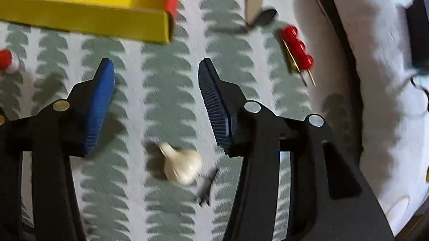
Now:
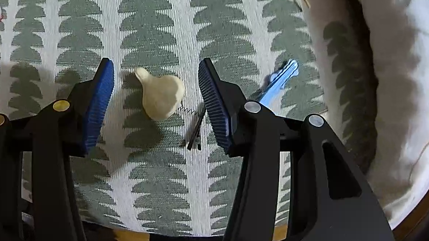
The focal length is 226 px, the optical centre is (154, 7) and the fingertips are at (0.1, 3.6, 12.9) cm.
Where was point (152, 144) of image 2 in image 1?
[168, 199]
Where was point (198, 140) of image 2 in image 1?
[207, 198]
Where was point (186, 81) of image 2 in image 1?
[201, 152]
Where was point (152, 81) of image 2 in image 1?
[174, 157]
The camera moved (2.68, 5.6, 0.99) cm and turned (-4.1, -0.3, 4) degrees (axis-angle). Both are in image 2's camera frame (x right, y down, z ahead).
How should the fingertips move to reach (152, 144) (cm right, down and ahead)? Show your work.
Match in image 1: (168, 199)
Lens distortion: too large to triangulate
Depth ≈ 14.9 cm
Right of the camera ≈ -0.1 cm
Down from the camera ≈ 10.4 cm
From the fingertips = (right, down, depth) − fingertips = (-0.1, 10.4, 14.9) − (0.1, 3.6, 12.9) = (-0.2, 6.8, 2.0) cm
Between the fingers? no
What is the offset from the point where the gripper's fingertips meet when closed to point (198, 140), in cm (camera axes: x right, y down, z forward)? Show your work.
Match in image 1: (207, 198)
Lens distortion: too large to triangulate
Depth ≈ 14.5 cm
Right of the camera ≈ 3.3 cm
Down from the camera ≈ 9.9 cm
From the fingertips = (right, down, depth) − fingertips = (3.3, 9.9, 14.5) − (0.1, 3.6, 12.9) = (3.2, 6.3, 1.6) cm
Between the fingers? no
